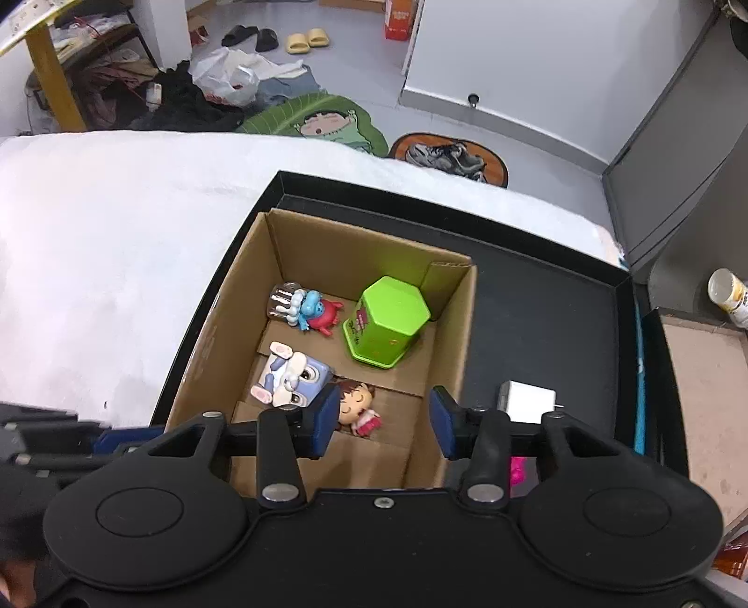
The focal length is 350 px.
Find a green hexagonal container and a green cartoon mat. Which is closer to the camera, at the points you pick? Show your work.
Green hexagonal container: pixel (385, 321), depth ≈ 24.1 cm
Green cartoon mat: pixel (322, 122), depth ≈ 109.7 cm
Depths: 24.1 < 109.7
Closer: green hexagonal container
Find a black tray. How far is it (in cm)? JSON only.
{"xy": [537, 309], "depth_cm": 33.6}
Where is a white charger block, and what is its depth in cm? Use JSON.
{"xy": [528, 402], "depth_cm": 27.5}
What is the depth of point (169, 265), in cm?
31.1
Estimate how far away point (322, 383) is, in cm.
23.9
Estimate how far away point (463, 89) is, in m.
1.112
